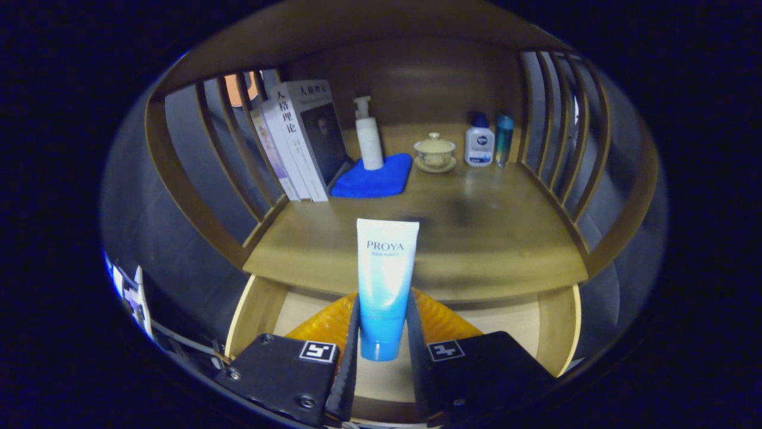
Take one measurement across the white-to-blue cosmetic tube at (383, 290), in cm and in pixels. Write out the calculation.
Actual size ≈ 3.5 cm
Endpoints: (358, 289), (409, 292)
Apparent size = √((409 - 358)² + (292 - 289)²) = 51 px
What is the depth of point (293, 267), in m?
0.27
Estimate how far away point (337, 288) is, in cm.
23.4
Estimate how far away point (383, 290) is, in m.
0.12
